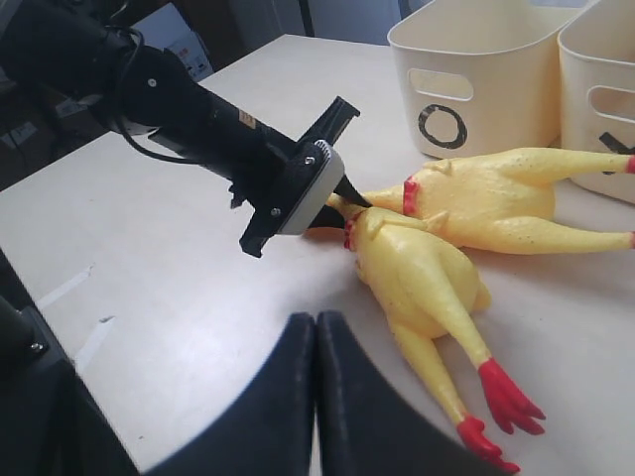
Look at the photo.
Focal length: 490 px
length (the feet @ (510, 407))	5 cm
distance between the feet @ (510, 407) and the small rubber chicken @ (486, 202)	19 cm
